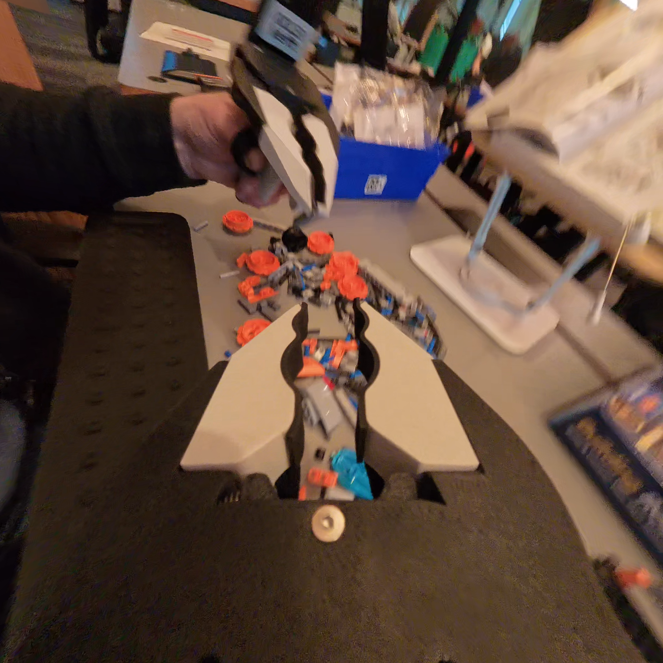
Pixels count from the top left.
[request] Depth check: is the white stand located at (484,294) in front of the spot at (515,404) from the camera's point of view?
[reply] No.
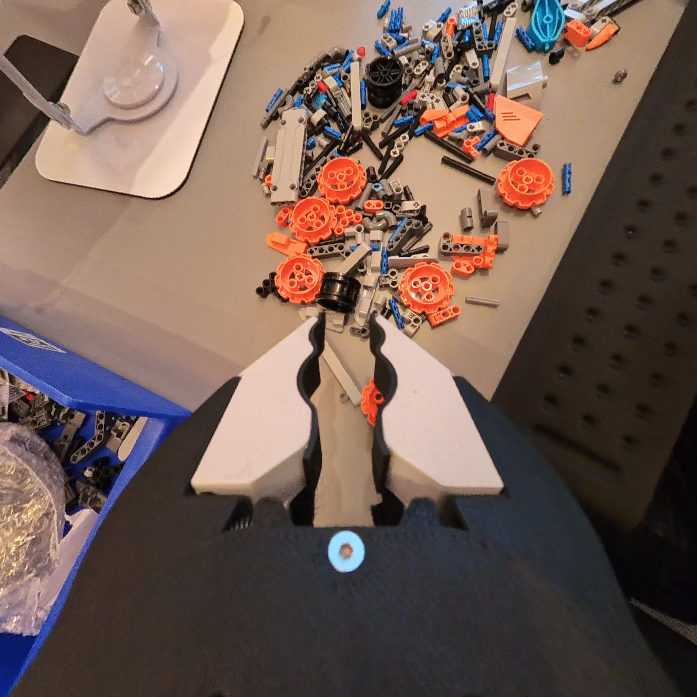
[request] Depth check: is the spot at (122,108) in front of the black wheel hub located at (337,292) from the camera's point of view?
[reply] No.
